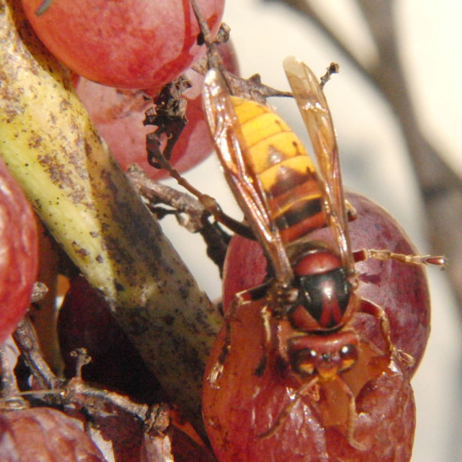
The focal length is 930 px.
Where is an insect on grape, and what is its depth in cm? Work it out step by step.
Location: (288, 228)
Edge pixels: (285, 60), (355, 447)
Size in pixels = sqrt((355 - 285)^2 + (447 - 60)^2) = 393 px
Physical size ≈ 3.2 cm
Distance from the camera = focal length * physical size / size in pixels = 930 * 3.2 / 393 = 7.6 cm
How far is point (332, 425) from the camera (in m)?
0.062
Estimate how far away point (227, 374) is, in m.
0.063
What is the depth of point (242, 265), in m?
0.076
